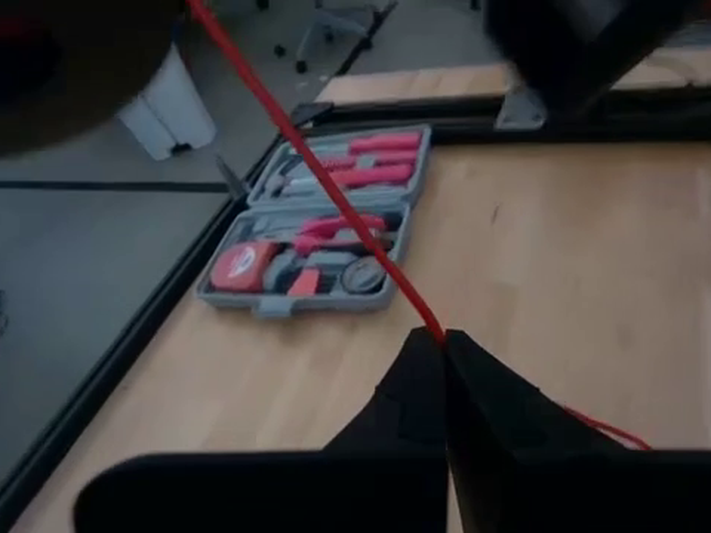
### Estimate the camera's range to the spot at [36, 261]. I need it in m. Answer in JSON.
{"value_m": 2.358}

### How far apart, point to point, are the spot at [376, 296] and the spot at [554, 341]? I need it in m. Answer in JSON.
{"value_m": 0.146}

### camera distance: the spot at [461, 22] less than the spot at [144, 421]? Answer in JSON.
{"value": false}

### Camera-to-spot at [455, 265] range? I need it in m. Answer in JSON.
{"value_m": 0.428}

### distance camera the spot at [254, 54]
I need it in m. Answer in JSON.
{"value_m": 3.374}

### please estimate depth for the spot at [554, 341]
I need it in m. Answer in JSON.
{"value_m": 0.345}

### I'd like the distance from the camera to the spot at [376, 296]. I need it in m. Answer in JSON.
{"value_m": 0.405}

